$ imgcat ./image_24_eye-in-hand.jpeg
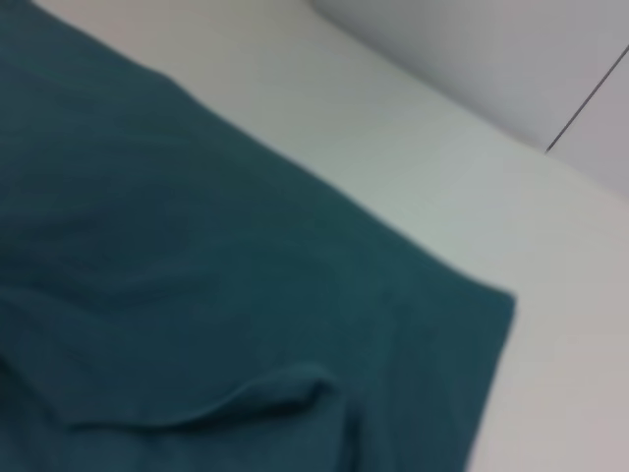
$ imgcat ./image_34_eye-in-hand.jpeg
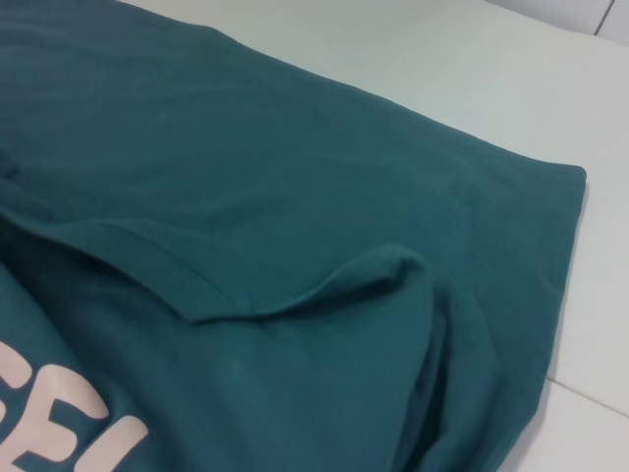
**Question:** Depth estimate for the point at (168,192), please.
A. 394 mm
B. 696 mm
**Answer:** A

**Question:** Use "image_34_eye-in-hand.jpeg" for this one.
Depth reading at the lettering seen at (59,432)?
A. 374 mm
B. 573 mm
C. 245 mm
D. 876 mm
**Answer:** C

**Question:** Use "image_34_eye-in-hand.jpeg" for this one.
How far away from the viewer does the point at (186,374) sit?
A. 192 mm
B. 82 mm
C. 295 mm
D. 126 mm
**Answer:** C

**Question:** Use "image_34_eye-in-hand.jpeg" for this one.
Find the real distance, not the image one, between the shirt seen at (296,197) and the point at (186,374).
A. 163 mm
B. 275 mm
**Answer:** A

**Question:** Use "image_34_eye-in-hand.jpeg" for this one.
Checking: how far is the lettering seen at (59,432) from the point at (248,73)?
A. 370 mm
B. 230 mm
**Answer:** A

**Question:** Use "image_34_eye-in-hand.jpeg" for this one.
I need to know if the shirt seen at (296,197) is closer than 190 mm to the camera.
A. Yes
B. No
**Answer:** B

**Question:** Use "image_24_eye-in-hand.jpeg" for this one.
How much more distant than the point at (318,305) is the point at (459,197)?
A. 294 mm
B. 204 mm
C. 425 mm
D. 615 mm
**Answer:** B

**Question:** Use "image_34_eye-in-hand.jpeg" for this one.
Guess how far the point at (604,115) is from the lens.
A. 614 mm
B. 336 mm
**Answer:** A

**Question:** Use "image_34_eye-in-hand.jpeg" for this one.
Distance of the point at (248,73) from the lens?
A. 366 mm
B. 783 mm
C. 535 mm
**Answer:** C

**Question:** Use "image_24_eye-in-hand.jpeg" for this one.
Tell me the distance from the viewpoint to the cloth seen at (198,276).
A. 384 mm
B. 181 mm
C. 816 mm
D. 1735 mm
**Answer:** A

